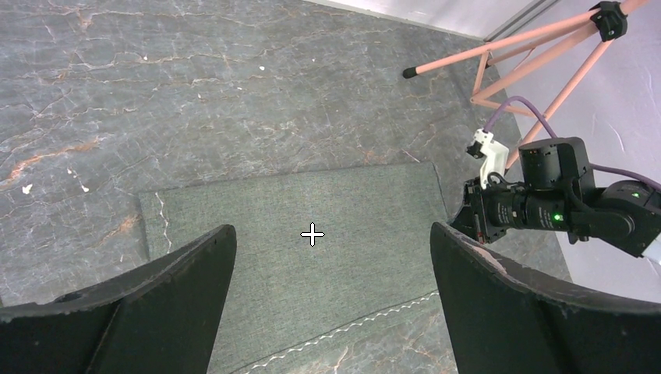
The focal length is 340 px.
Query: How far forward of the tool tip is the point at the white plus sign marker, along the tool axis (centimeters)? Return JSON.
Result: {"answer_cm": 17.1}
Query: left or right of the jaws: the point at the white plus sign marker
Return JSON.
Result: {"answer": "left"}
